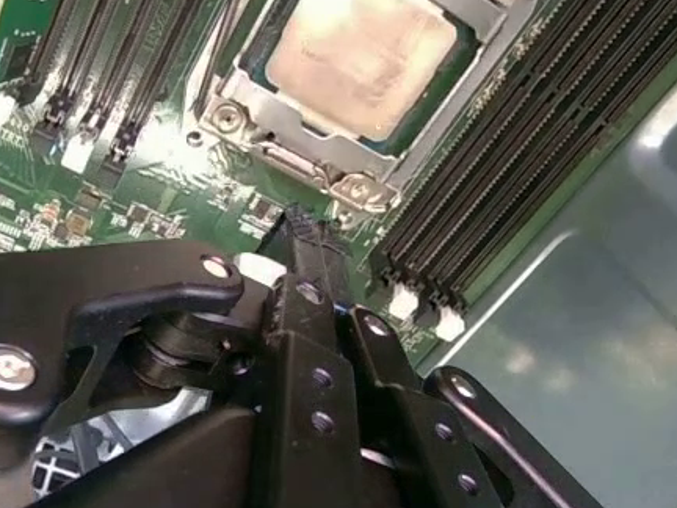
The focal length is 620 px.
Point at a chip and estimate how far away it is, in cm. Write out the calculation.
Position in the image: (361, 50)
Edge pixels: (295, 6), (426, 86)
Apparent size = √((426 − 295)² + (86 − 6)²) = 153 px
Physical size ≈ 4.3 cm
Depth = focal length × physical size ÷ apparent size = 620 × 4.3 ÷ 153 = 17.4 cm
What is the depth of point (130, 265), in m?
0.10
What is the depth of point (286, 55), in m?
0.17
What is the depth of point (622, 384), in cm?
16.4
